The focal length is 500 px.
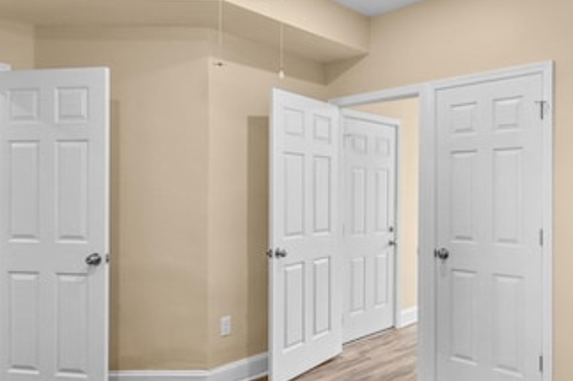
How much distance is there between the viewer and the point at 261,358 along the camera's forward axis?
3.59m

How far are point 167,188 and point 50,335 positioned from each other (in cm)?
111

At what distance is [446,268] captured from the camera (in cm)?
322

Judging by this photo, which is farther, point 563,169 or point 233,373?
point 233,373

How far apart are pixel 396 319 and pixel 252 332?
1748 mm

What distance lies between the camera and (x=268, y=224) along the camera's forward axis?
11.7 ft

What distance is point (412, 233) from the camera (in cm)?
489

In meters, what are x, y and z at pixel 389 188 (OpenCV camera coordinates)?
(1.00, -0.02, 4.67)

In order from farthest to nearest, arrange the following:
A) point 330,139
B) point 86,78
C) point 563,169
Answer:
point 330,139 → point 86,78 → point 563,169

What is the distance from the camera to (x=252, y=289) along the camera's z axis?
3.59 m

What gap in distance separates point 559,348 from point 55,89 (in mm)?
3302

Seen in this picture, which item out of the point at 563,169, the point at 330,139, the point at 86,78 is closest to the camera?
the point at 563,169

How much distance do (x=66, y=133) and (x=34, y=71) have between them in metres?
0.42

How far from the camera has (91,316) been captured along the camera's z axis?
3.10 metres

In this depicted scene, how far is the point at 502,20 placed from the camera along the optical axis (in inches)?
115

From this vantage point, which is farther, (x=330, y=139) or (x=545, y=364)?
(x=330, y=139)

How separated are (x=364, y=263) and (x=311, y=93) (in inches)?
62.5

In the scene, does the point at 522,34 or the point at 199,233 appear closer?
the point at 522,34

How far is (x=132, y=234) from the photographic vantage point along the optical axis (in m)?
3.38

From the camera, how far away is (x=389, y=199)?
15.4 feet

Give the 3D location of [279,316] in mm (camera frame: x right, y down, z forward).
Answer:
(-32, 848, 3363)

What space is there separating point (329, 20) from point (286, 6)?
1.28 ft

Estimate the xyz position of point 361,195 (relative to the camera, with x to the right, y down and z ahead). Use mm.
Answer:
(681, 48, 4388)
